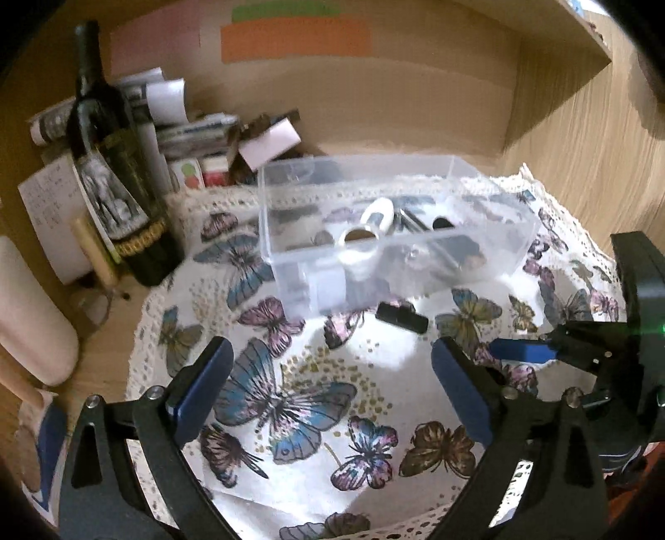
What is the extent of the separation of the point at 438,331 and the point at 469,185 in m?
0.200

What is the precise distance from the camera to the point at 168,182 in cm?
22.3

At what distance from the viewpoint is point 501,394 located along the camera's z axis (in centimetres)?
6.2

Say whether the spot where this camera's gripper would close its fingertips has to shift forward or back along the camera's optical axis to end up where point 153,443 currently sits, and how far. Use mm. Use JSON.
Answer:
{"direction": "back", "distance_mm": 88}

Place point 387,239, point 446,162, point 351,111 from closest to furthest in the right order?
point 387,239 < point 446,162 < point 351,111

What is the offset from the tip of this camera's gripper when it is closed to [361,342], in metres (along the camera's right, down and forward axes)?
(0.022, 0.021, 0.055)

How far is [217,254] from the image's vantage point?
0.241 metres

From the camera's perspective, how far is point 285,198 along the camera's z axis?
0.289 meters

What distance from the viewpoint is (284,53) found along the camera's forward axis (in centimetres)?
24.8

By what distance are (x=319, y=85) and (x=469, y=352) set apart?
36.8 cm

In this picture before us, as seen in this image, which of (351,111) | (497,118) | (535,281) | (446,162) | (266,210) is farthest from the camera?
(497,118)

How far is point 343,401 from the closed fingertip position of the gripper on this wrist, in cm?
5.8

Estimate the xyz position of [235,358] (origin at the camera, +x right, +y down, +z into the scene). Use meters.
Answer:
(-0.071, 0.066, 0.170)

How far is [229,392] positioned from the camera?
0.150m

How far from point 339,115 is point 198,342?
13.62 inches

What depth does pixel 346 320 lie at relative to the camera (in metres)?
0.198

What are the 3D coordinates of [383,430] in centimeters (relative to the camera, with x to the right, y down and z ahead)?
(3.3, 10.4, 13.7)

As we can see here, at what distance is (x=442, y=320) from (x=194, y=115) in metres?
0.363

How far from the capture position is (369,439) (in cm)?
13.3

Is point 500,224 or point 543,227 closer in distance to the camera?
point 500,224

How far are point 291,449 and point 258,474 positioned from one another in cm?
2.7

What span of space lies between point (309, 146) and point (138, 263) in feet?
0.938

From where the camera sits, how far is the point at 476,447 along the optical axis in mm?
120

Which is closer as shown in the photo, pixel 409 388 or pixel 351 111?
pixel 409 388

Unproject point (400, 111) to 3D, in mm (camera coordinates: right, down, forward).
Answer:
(109, -250, 341)

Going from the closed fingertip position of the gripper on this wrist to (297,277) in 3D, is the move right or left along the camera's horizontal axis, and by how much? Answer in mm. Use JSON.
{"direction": "left", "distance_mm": 22}

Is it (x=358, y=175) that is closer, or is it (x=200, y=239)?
(x=200, y=239)
